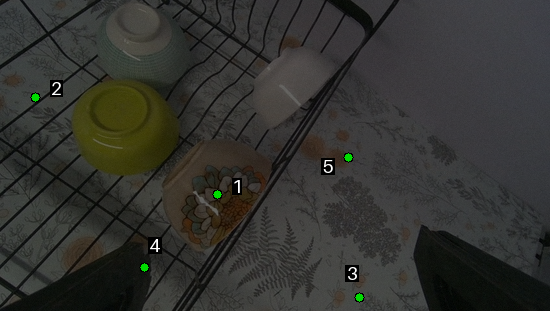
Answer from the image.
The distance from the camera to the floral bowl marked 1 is 22.6 cm.
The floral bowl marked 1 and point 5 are 24.2 cm apart.
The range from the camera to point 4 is 9.1 cm.
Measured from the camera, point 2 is 34.4 cm away.
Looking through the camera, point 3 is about 34.6 cm away.
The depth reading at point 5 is 41.1 cm.
